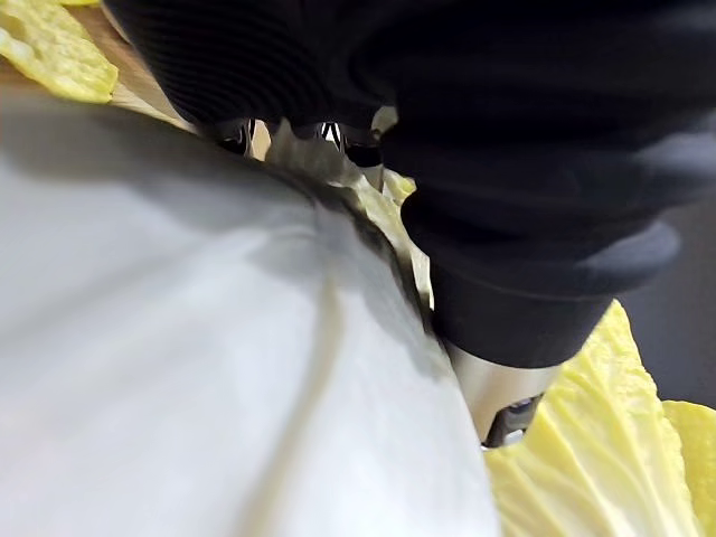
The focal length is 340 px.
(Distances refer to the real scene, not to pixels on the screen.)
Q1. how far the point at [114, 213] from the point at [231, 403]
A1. 5.0 cm

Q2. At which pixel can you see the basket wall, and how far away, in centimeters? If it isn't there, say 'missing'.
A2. missing

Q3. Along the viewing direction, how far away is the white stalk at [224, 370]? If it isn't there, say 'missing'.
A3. 5.7 cm

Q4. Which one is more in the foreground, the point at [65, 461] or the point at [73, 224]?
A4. The point at [65, 461]

